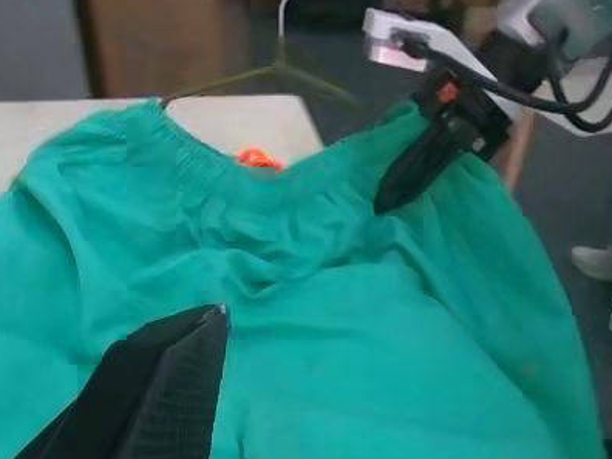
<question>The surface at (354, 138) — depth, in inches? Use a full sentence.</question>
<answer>The surface at (354, 138) has a depth from the camera of 15.9 in.</answer>
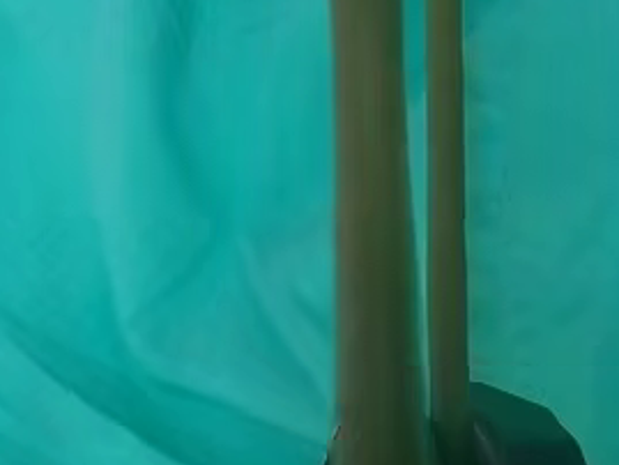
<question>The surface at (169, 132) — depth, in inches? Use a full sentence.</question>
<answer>The surface at (169, 132) has a depth from the camera of 7.5 in.</answer>
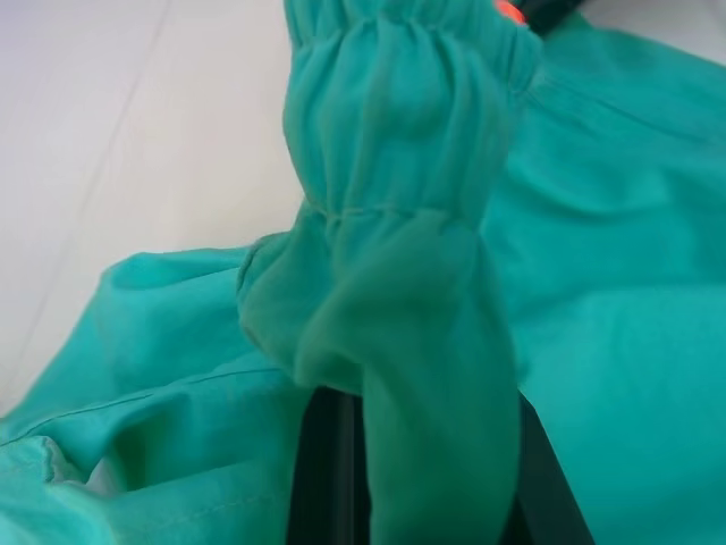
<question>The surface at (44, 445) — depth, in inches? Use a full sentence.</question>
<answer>The surface at (44, 445) has a depth from the camera of 4.3 in.</answer>
